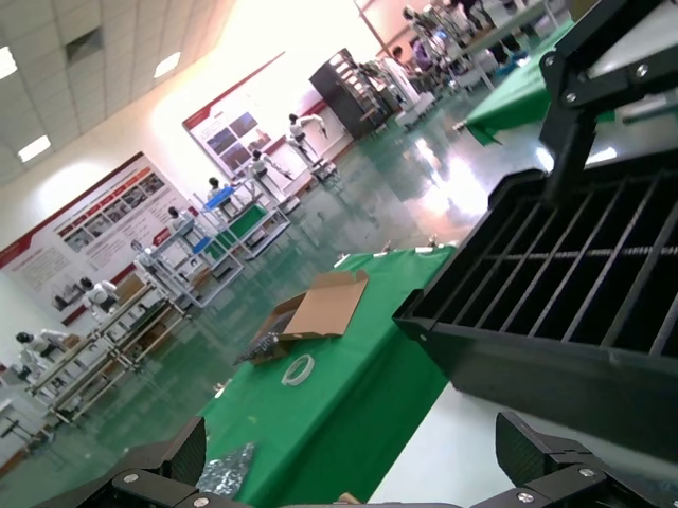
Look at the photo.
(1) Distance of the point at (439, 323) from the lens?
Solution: 521 mm
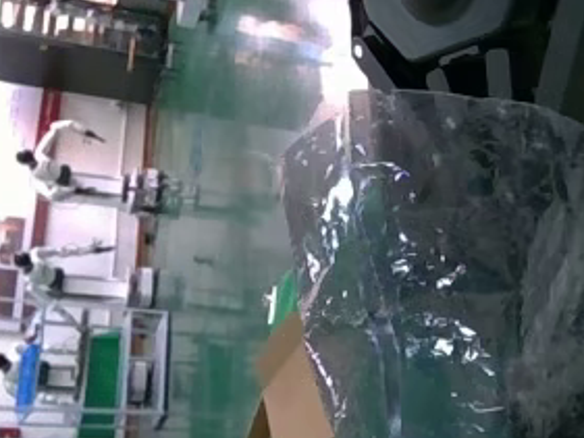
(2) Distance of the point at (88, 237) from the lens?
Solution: 7957 mm
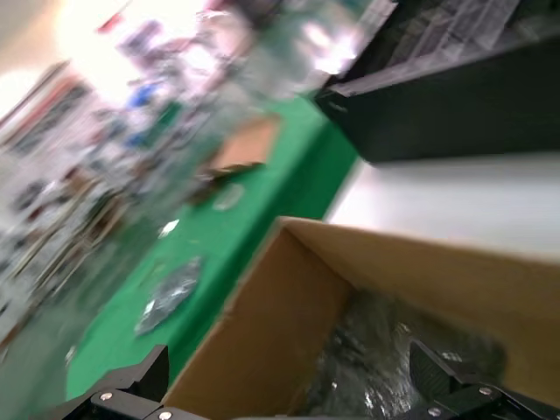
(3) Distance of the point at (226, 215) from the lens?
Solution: 960 mm
